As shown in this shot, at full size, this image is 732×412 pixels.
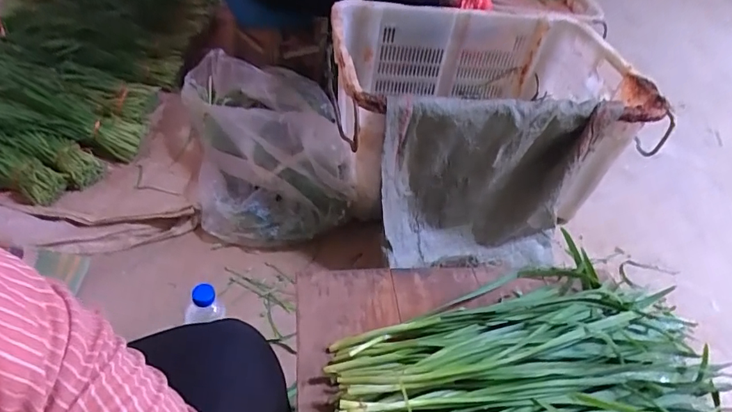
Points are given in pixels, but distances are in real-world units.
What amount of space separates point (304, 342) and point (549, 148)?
685mm

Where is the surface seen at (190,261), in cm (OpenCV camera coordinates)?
(-37.4, 11.8, 101.7)

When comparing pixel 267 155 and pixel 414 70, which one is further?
pixel 414 70

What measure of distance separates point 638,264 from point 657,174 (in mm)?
359

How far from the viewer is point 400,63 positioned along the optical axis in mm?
1319

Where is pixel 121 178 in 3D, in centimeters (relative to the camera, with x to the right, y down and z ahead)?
(-58.4, -6.7, 114.3)

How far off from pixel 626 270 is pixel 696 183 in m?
0.508

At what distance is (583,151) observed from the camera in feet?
3.319

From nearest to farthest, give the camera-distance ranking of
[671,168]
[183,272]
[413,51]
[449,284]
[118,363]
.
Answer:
[118,363] → [449,284] → [183,272] → [413,51] → [671,168]

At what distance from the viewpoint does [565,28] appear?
121.6 cm

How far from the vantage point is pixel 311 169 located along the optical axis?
40.45 inches

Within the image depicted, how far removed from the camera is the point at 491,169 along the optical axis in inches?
38.90

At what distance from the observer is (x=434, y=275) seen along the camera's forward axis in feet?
2.015

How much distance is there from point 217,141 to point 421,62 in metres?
0.573

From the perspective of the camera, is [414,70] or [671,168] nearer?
[414,70]

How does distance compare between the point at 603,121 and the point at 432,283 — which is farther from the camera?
the point at 603,121

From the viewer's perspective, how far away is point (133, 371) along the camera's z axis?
30.8cm

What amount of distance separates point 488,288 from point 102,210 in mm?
867

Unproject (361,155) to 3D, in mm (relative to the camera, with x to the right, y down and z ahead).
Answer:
(-10, -103, 983)

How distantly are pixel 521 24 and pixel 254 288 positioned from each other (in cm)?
91.2

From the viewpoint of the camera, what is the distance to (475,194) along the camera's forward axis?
3.399 feet

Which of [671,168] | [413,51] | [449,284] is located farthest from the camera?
[671,168]

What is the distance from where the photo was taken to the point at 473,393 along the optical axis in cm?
44.6
